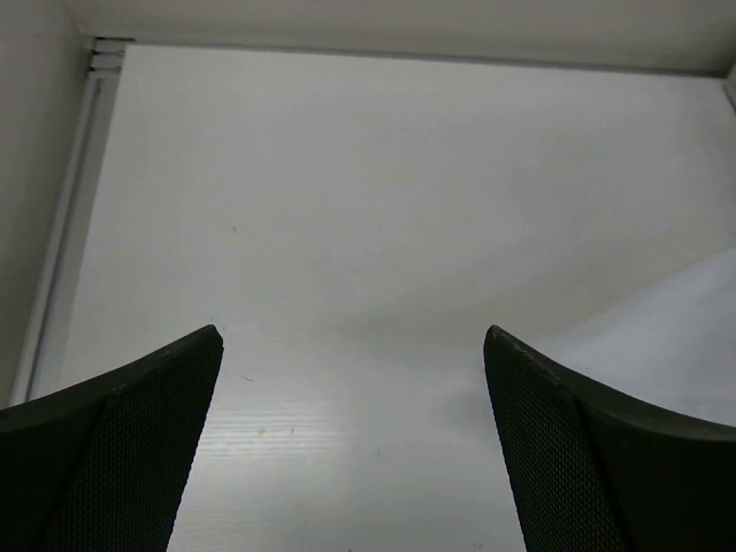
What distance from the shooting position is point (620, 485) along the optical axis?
67 mm

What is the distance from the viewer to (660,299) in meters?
0.539

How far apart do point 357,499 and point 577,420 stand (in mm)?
382

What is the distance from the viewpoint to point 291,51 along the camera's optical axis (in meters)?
0.634

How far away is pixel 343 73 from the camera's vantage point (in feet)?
2.060

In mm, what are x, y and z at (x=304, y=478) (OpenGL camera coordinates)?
(-59, -184, -417)

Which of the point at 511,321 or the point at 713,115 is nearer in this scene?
the point at 511,321

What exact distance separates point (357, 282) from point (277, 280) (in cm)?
8.7

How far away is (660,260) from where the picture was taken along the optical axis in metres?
0.563

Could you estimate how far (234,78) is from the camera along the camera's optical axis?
600 millimetres

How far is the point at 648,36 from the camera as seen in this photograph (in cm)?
66.8

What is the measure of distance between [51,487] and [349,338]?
0.409 metres

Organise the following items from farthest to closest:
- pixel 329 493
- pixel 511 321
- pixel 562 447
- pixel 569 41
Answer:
pixel 569 41 > pixel 511 321 > pixel 329 493 > pixel 562 447

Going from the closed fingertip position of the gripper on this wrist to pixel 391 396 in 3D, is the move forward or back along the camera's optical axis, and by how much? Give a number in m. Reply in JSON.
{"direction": "forward", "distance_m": 0.307}

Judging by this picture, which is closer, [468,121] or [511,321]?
[511,321]

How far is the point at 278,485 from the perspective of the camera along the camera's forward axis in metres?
0.413

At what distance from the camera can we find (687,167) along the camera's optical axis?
25.00 inches

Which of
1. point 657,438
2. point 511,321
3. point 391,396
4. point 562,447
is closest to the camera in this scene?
point 657,438

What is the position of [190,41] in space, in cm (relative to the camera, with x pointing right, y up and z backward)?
(-24.7, 33.1, -62.1)

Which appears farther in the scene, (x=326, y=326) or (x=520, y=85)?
(x=520, y=85)

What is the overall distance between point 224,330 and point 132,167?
0.770 feet

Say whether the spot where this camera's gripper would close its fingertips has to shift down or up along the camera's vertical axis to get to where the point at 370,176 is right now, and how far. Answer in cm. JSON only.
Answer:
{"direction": "up", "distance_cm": 14.5}

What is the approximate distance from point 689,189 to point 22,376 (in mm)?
830

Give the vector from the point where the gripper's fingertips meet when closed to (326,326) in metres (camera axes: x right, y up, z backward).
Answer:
(-0.038, -0.032, -0.328)

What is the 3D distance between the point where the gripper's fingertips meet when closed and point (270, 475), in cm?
32.3

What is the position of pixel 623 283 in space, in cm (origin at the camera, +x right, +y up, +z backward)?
(30.9, -0.4, -54.2)

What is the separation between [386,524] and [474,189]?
15.50 inches
